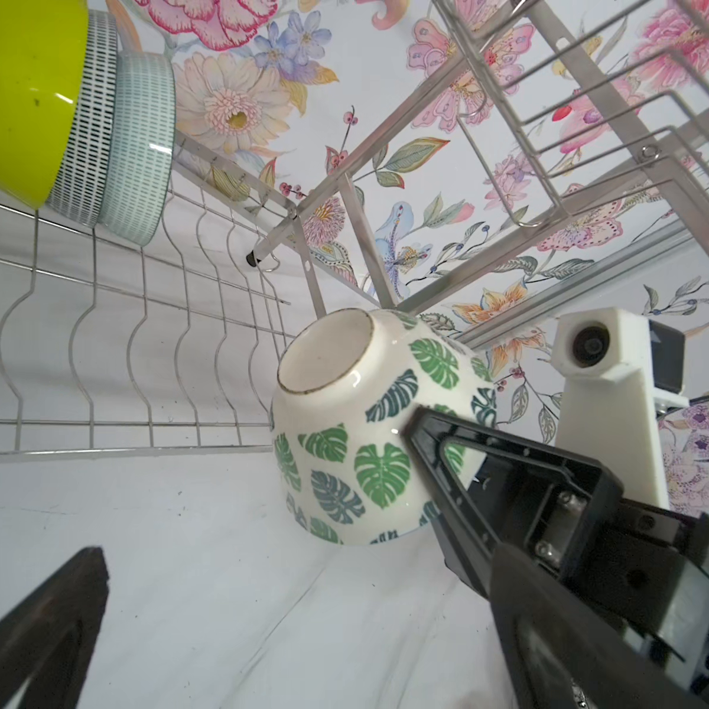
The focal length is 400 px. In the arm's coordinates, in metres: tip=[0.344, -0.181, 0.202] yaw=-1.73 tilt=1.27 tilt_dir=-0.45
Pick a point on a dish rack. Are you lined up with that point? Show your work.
Dish rack: at (212, 417)
Spot straight below the gripper: (33, 644)
Offset right in the picture: about 0.081 m
Offset up in the picture: about 0.154 m
Picture right, in the arm's axes = (cos(yaw), sin(yaw)) = (cos(-1.73), sin(-1.73)) = (-0.159, -0.987)
Picture up, in the arm's axes = (-sin(yaw), cos(yaw)) = (0.987, -0.159)
Move = offset right * picture right + offset up * picture up = 0.081 * (-0.159, -0.987) + 0.154 * (0.987, -0.159) = (0.139, -0.104) m
Target = tip + move = (0.344, -0.181) + (0.139, -0.104) = (0.483, -0.285) m
Distance to move = sqrt(0.139^2 + (-0.104)^2) = 0.174 m
Lined up (within 0.02 m)? 0.174 >= 0.02, so no
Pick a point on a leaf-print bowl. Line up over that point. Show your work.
Leaf-print bowl: at (366, 367)
Spot straight below the gripper: (33, 644)
Offset right in the picture: about 0.041 m
Offset up in the picture: about 0.079 m
Picture right, in the arm's axes = (cos(yaw), sin(yaw)) = (cos(-1.73), sin(-1.73)) = (-0.159, -0.987)
Picture up, in the arm's axes = (-sin(yaw), cos(yaw)) = (0.987, -0.159)
Move = offset right * picture right + offset up * picture up = 0.041 * (-0.159, -0.987) + 0.079 * (0.987, -0.159) = (0.071, -0.053) m
Target = tip + move = (0.344, -0.181) + (0.071, -0.053) = (0.415, -0.234) m
Distance to move = sqrt(0.071^2 + (-0.053)^2) = 0.089 m
Lined up before the move (within 0.02 m)? 0.089 >= 0.02, so no
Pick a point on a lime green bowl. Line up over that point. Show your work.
Lime green bowl: at (7, 52)
Spot straight below the gripper: (33, 644)
Offset right in the picture: about -0.125 m
Offset up in the picture: about 0.186 m
Picture right, in the arm's axes = (cos(yaw), sin(yaw)) = (cos(-1.73), sin(-1.73)) = (-0.159, -0.987)
Picture up, in the arm's axes = (-sin(yaw), cos(yaw)) = (0.987, -0.159)
Move = offset right * picture right + offset up * picture up = -0.125 * (-0.159, -0.987) + 0.186 * (0.987, -0.159) = (0.203, 0.094) m
Target = tip + move = (0.344, -0.181) + (0.203, 0.094) = (0.547, -0.087) m
Distance to move = sqrt(0.203^2 + 0.094^2) = 0.224 m
Lined up before the move (within 0.02 m)? 0.224 >= 0.02, so no
